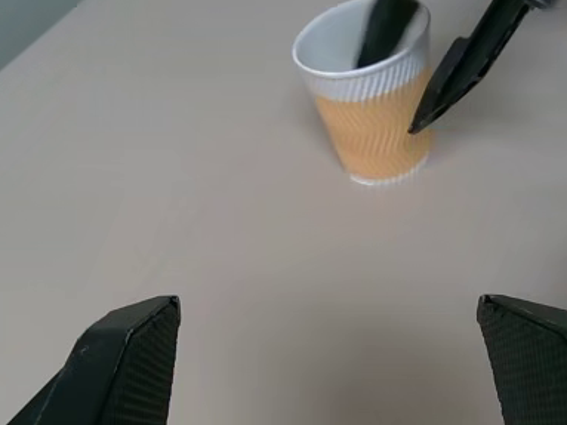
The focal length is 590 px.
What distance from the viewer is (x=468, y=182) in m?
0.345

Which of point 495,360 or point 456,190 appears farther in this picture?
point 456,190

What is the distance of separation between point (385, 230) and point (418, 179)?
0.042 metres

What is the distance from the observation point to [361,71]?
303 millimetres

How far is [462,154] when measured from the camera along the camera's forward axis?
36.1 centimetres

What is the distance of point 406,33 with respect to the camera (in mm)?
307

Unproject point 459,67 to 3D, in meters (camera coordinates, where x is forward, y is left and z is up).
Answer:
(0.297, -0.086, 0.071)

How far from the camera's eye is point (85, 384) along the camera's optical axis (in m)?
0.067

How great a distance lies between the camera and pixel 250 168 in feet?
1.357

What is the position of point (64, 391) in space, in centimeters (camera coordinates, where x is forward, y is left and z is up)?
(6.7, 2.6, -2.1)

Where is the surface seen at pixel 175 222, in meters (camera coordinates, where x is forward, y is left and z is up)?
(0.399, 0.074, -0.008)

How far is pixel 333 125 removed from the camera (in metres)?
0.339

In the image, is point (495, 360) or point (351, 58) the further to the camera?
point (351, 58)

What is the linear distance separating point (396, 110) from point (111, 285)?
0.207 m

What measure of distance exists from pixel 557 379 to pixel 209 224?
324 millimetres

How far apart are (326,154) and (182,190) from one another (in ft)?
0.346

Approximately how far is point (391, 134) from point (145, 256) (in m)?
0.176

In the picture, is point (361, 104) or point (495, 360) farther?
point (361, 104)

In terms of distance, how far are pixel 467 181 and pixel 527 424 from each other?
0.274 m

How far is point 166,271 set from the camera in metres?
0.369

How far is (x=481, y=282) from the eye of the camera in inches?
11.64
